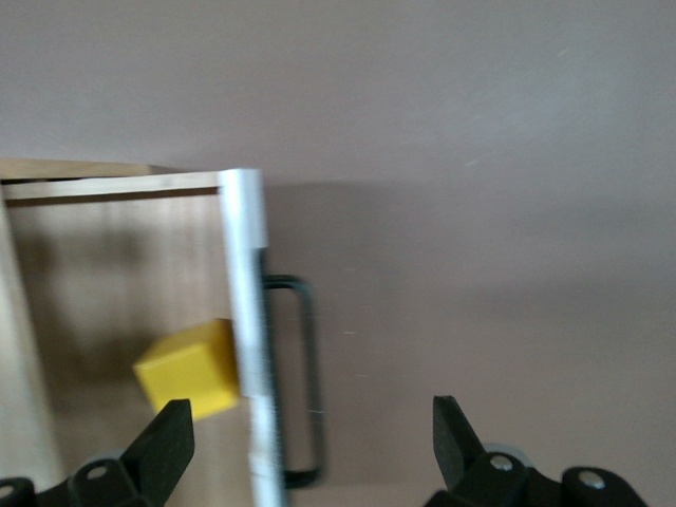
I'm aiming for the handle @ [294, 477]: left or right from here? Answer: Left.
Would the gripper still be short of the small yellow block @ [191, 363] after advancing 8 centimetres in the direction it points? Answer: Yes.
What's the camera depth reading for the handle @ [294, 477]? No need to be exact. Answer: 32 centimetres.
Align with the small yellow block @ [191, 363]: left or right? Answer: Left.
